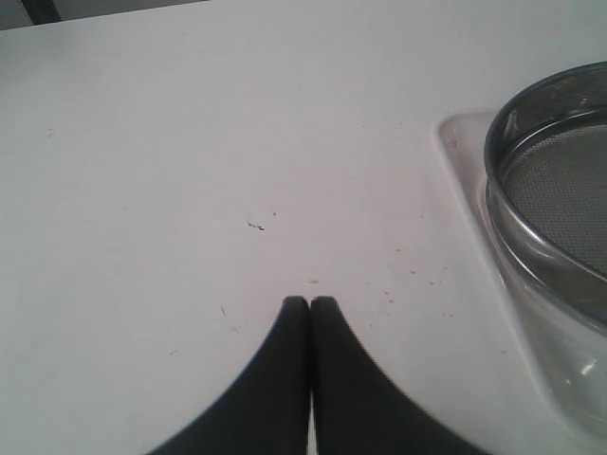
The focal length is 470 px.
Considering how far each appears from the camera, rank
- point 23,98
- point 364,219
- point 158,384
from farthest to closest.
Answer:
point 23,98, point 364,219, point 158,384

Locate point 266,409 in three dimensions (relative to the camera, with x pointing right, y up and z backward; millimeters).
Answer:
(-5, -30, -70)

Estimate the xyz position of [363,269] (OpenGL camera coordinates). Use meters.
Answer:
(0.037, -0.038, -0.282)

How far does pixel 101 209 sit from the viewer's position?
350 millimetres

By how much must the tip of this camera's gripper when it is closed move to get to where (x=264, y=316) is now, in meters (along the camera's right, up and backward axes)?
(-0.023, -0.031, -0.146)

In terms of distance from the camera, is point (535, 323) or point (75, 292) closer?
point (535, 323)

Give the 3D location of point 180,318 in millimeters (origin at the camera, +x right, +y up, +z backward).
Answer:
(-70, -65, -270)

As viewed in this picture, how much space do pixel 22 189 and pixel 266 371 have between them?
14.65 inches

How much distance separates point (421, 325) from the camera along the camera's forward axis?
0.822 ft

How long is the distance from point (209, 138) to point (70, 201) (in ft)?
0.392

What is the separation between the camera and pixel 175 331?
265mm

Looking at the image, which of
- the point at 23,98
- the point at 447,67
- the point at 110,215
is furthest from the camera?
the point at 23,98

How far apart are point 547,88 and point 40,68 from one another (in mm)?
533

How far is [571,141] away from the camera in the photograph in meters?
0.334

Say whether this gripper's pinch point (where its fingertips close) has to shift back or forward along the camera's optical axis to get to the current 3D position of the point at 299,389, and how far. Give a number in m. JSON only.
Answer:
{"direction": "back", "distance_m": 0.043}

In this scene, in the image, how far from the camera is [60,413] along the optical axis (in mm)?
238

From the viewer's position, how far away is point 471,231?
0.293 m

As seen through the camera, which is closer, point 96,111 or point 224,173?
point 224,173

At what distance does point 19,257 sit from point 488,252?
1.008ft

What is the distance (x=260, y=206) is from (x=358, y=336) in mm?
125

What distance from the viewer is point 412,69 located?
1.475 feet

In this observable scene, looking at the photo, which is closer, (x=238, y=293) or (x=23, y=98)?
(x=238, y=293)

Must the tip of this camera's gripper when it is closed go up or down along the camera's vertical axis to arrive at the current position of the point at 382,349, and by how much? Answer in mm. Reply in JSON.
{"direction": "down", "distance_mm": 42}

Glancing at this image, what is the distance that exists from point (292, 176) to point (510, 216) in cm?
16.0

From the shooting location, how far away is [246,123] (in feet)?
1.360

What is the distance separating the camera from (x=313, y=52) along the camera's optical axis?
50.1 centimetres

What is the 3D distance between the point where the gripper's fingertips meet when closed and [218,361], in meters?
0.146
